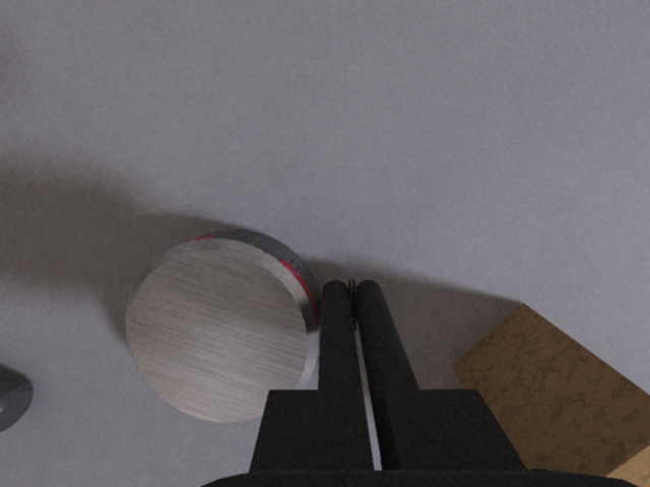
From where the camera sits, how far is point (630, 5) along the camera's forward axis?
13.8 centimetres

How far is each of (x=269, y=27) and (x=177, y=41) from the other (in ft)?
0.141

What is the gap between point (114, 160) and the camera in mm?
168

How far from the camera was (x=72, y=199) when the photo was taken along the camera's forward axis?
174mm

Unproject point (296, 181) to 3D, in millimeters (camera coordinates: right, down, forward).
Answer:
(-14, -30, 162)

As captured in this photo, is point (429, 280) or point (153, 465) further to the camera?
point (153, 465)

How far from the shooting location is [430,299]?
6.57 inches

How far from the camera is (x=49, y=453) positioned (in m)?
0.205

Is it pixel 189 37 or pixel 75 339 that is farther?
pixel 75 339

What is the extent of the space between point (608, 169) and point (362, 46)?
12.0 centimetres

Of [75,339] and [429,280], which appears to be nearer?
[429,280]

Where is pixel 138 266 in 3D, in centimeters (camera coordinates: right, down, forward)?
(-9.7, 1.2, 17.7)

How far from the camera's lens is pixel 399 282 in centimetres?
16.7

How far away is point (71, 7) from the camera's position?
15.7cm

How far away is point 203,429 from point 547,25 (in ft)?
0.844

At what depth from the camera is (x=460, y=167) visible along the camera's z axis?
0.155 metres

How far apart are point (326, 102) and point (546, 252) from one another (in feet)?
0.401
